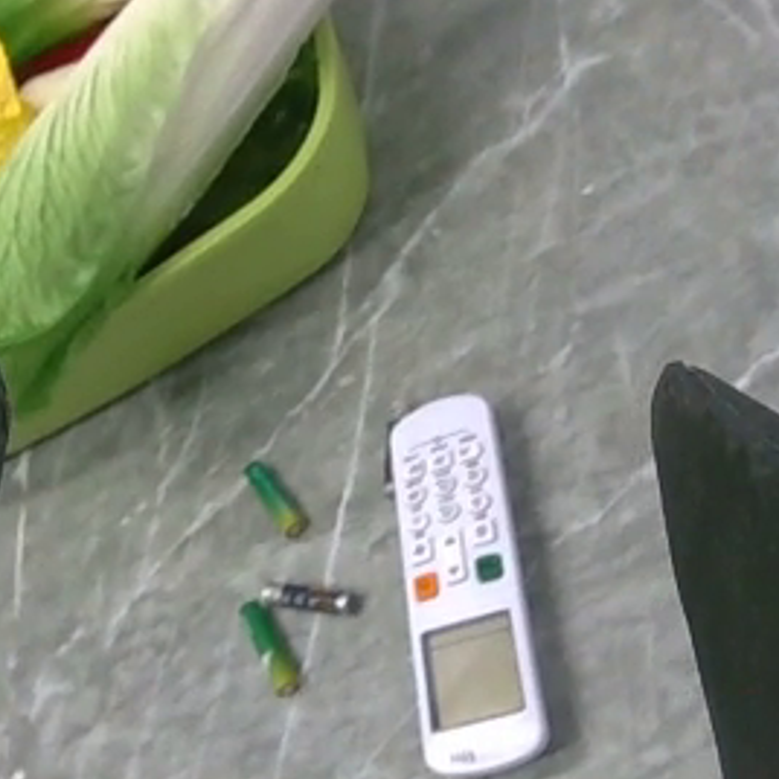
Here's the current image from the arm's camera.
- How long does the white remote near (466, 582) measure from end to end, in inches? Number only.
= 5.7
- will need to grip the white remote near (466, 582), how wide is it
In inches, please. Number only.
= 1.7
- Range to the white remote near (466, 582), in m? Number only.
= 0.426
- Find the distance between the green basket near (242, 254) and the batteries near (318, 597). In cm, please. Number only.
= 15.6
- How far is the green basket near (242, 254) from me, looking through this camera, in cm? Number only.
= 52.7
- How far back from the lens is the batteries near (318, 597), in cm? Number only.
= 47.3
